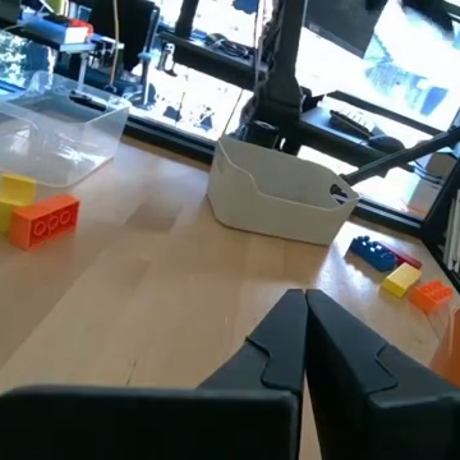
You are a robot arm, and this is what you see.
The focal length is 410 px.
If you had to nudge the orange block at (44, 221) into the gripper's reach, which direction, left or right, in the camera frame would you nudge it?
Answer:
right
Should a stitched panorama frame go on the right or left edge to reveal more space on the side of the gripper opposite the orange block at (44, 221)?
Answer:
right
